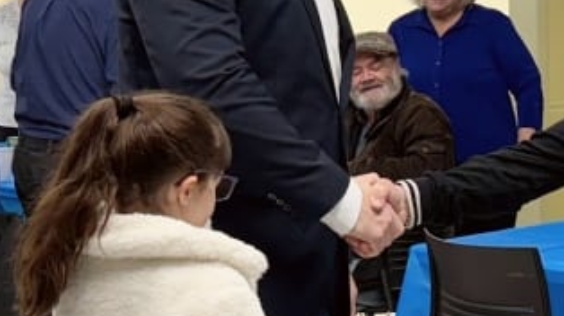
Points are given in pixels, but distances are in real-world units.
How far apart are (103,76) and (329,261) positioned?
10.4 feet

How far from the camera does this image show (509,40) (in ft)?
19.2

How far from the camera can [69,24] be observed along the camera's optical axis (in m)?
5.29

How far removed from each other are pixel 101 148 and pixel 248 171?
21 centimetres

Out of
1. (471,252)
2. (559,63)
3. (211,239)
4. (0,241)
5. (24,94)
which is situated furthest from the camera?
(559,63)

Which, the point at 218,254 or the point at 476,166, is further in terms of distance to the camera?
the point at 476,166

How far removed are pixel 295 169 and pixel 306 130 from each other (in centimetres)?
13

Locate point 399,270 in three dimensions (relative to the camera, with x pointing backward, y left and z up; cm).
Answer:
(-521, -39, -37)

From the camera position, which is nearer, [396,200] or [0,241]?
[396,200]

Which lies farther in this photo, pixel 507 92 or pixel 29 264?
pixel 507 92

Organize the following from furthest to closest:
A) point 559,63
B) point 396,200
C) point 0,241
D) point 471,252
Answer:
point 559,63 > point 0,241 > point 471,252 > point 396,200

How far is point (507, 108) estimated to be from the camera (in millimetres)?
5868

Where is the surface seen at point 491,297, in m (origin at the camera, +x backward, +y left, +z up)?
(-3.92, -0.52, -0.35)

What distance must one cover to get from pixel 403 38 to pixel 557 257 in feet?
6.48

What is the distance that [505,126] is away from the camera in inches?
231

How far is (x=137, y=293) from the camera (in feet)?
6.46

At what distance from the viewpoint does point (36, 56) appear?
5363 millimetres

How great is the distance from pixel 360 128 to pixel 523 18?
4.41 feet

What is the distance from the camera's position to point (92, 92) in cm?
532

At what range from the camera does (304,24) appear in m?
2.19

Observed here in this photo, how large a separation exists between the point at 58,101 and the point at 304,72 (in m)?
3.25

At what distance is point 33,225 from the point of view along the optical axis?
2012 mm

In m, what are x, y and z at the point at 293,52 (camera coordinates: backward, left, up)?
(-2.19, -0.02, 0.14)
